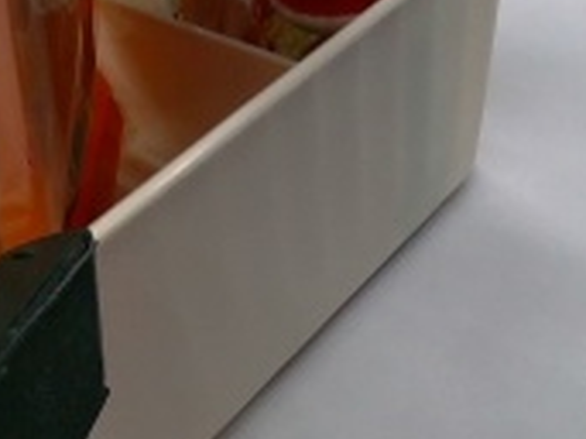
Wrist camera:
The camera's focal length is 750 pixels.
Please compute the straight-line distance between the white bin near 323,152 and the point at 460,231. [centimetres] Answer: 8.6 cm
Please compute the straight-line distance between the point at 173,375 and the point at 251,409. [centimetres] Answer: 4.8 cm
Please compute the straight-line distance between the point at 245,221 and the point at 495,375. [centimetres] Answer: 8.7 cm
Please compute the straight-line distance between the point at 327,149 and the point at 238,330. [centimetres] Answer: 4.4 cm
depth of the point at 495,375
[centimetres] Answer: 19.2 cm
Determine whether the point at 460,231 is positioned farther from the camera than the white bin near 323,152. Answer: yes
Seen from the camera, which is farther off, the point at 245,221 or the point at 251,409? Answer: the point at 251,409
